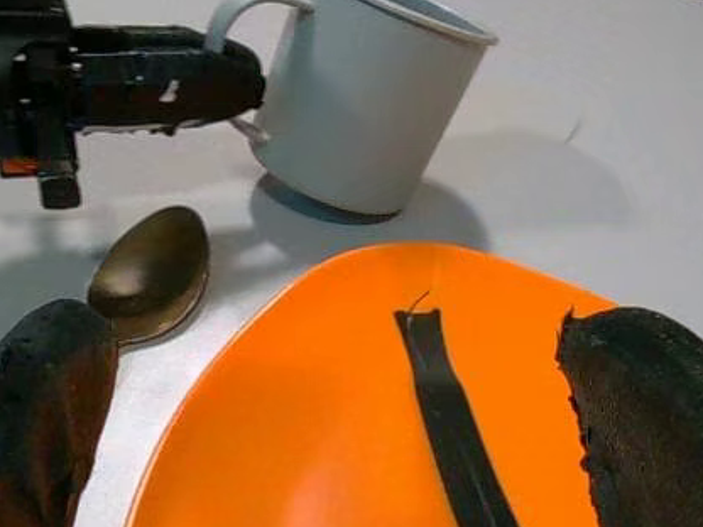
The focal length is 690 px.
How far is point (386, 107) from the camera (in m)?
0.260
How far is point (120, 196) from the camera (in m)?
0.303
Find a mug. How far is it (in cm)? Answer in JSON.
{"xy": [374, 63], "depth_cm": 25.0}
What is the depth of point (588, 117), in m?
0.387
